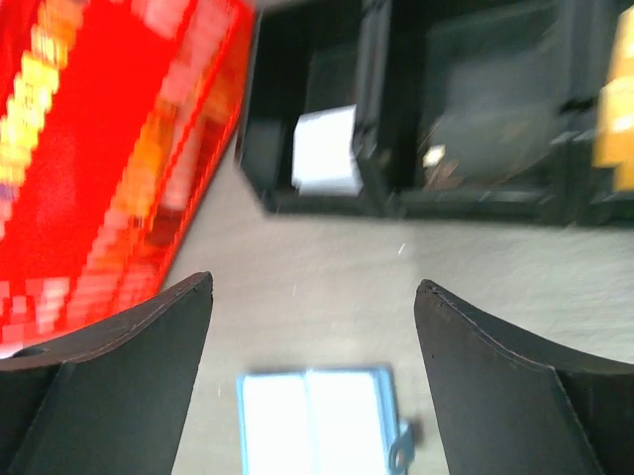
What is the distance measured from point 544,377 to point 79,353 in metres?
0.083

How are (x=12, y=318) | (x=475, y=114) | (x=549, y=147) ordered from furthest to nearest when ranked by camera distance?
1. (x=12, y=318)
2. (x=475, y=114)
3. (x=549, y=147)

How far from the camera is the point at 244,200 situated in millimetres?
420

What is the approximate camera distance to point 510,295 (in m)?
0.267

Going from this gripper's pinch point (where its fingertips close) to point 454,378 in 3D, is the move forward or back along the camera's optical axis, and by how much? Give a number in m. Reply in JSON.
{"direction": "back", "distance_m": 0.044}

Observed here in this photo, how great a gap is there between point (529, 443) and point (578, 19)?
215mm

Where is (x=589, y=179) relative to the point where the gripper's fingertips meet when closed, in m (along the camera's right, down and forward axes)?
(0.146, -0.048, 0.053)

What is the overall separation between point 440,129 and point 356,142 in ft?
0.247

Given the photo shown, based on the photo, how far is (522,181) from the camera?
0.821 ft

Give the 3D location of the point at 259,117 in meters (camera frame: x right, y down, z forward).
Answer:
(-0.051, -0.103, 0.334)

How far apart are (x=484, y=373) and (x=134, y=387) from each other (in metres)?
0.079

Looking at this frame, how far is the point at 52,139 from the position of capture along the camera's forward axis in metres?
0.290

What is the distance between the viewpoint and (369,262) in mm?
330

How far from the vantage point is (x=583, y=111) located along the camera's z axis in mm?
189

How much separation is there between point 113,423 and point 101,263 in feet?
1.172

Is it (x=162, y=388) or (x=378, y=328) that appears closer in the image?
(x=162, y=388)

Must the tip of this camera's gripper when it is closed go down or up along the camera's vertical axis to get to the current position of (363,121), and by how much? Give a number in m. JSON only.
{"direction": "up", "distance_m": 0.095}

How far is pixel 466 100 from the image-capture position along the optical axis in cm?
28.9

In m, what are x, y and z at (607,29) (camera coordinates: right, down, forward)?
(0.141, -0.102, 0.188)

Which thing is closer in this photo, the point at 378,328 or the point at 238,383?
the point at 378,328

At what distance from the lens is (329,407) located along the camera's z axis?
1.090 ft

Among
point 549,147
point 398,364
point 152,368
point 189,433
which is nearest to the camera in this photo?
point 152,368

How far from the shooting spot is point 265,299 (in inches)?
15.27

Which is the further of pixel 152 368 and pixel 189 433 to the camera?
pixel 189 433

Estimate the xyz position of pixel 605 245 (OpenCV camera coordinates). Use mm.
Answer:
(180, 6, 240)

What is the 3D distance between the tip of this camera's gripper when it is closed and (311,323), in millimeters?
215

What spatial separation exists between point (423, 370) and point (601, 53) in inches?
8.94
